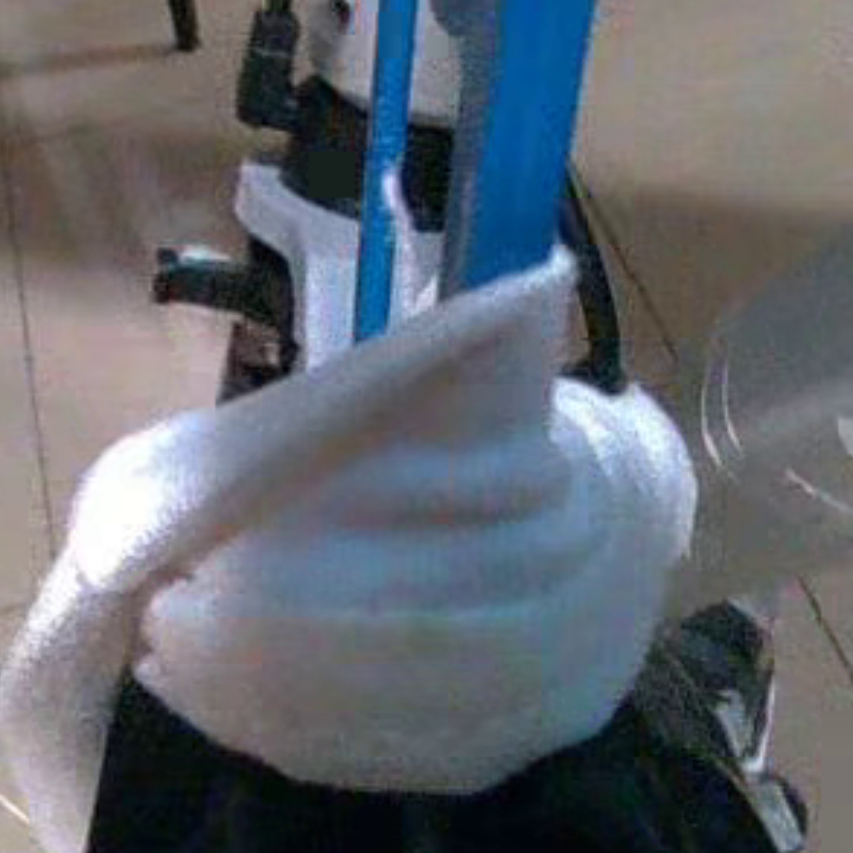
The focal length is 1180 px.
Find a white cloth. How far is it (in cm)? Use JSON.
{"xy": [382, 572], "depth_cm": 5.9}
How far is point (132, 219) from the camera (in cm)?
115.4
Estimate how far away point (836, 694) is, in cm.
85.9
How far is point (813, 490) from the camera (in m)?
0.371
